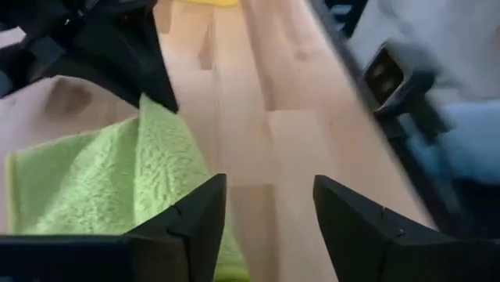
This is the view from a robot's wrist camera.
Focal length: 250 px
required lateral move for the green cloth at (94, 188):
left
forward end effector travel left to the green cloth at (94, 188) (centimetres):
3.4
Wrist camera up/down from the tool axis toward the green cloth at (94, 188):
down
